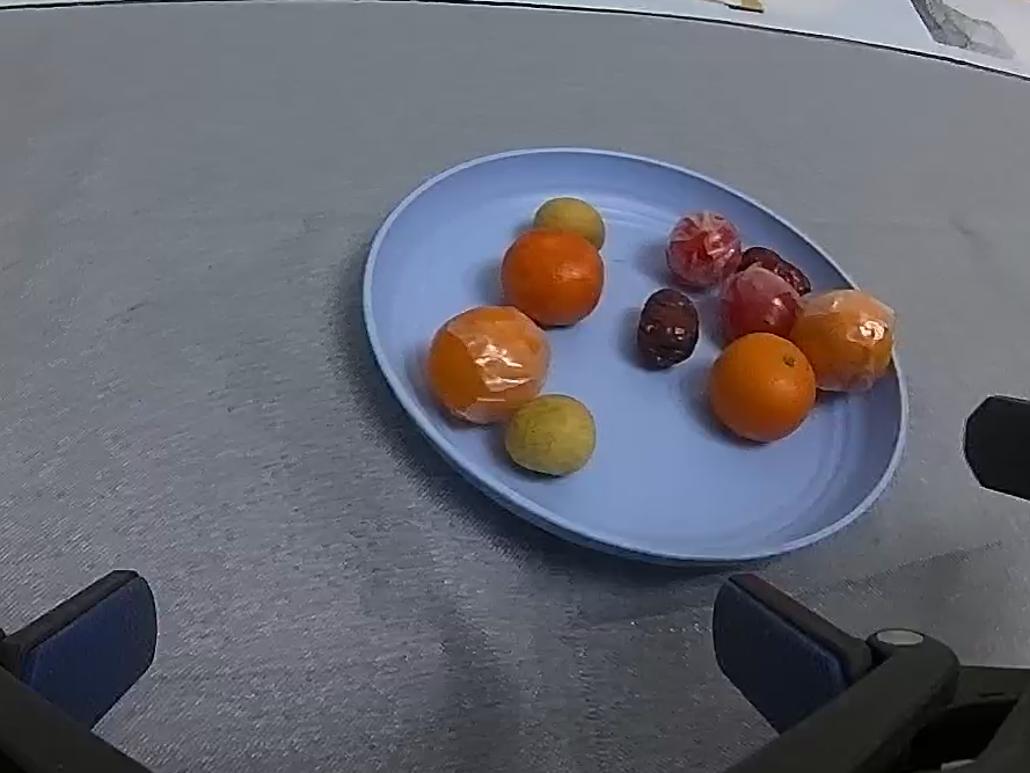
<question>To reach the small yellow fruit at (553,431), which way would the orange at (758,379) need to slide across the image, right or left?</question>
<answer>Left</answer>
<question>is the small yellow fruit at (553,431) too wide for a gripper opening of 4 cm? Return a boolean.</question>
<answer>False</answer>
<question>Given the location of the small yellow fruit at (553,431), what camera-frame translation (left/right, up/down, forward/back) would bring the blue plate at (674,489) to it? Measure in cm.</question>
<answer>Left by 4.2 cm; up by 2.0 cm; back by 1.4 cm</answer>
